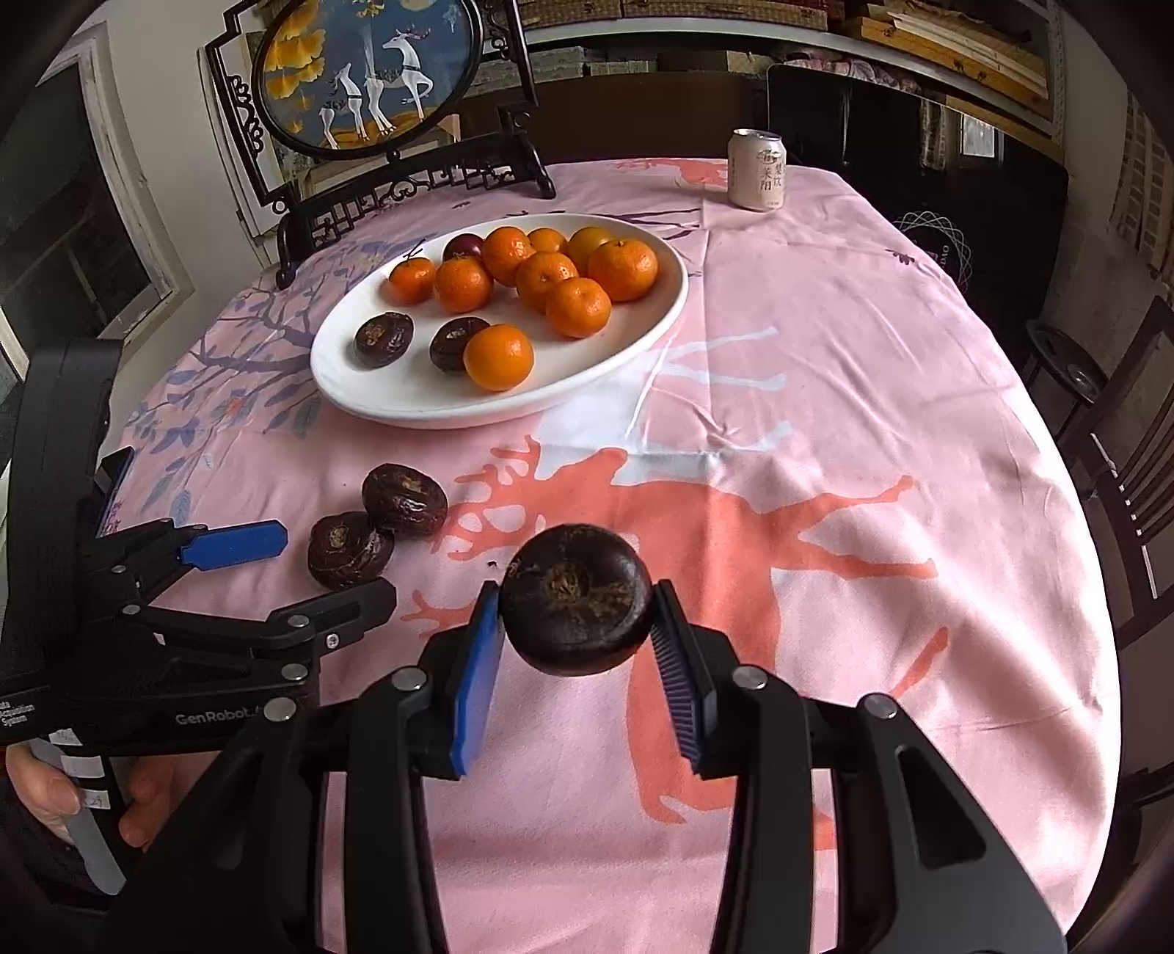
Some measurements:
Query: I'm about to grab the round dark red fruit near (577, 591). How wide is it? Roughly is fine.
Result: I'd say 4 cm.
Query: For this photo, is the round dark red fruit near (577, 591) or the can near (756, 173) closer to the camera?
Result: That's the round dark red fruit.
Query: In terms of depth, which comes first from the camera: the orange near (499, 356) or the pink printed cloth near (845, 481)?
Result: The pink printed cloth is nearer the lens.
